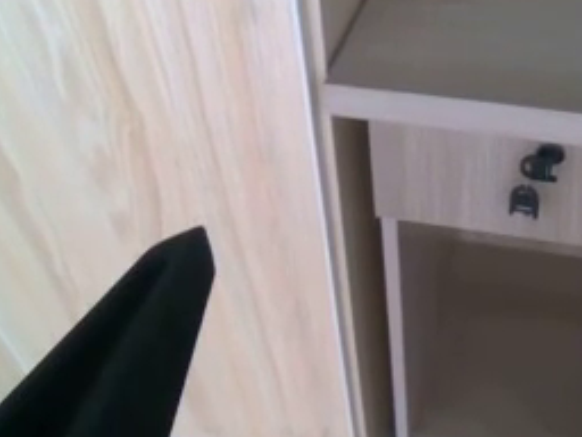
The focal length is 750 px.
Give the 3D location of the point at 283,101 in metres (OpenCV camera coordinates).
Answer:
(-0.004, -0.088, 0.593)

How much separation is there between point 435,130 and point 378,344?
0.361m

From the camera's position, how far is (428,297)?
2.963 ft

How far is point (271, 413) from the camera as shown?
918 mm

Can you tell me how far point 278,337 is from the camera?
0.806m

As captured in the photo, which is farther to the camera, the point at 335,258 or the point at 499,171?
the point at 335,258

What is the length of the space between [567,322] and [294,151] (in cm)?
60.6

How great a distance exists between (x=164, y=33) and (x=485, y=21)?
0.250 metres

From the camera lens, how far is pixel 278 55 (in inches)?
22.33

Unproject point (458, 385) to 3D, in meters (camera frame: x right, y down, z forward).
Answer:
(0.225, 0.227, 0.995)

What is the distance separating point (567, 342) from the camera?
101.6cm

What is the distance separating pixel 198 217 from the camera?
70.8cm

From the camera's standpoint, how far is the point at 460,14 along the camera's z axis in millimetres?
624

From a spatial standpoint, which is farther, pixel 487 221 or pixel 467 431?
pixel 467 431

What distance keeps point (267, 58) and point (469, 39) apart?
0.528ft

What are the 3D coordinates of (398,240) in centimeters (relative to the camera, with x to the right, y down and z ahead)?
(10.0, 2.0, 69.7)

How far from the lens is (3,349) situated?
0.994m

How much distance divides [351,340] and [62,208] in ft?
0.997

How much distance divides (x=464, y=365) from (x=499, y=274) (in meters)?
0.170

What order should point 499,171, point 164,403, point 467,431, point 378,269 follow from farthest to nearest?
point 467,431, point 378,269, point 499,171, point 164,403

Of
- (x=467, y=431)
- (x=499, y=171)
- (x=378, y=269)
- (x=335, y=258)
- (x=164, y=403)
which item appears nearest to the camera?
(x=164, y=403)

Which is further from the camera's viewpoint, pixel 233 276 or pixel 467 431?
pixel 467 431

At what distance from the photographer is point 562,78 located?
0.553 metres
